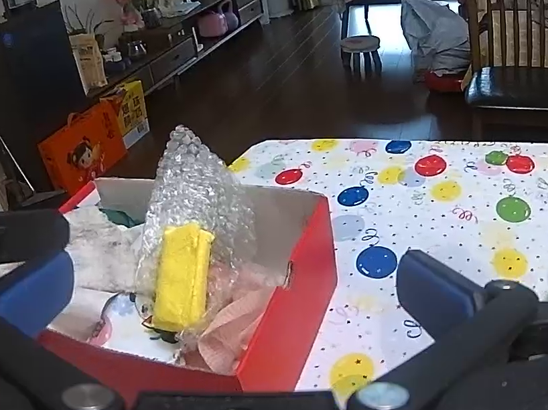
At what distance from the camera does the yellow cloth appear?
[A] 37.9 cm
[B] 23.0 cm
[A] 37.9 cm
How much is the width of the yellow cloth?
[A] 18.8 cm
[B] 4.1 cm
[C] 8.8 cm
[B] 4.1 cm
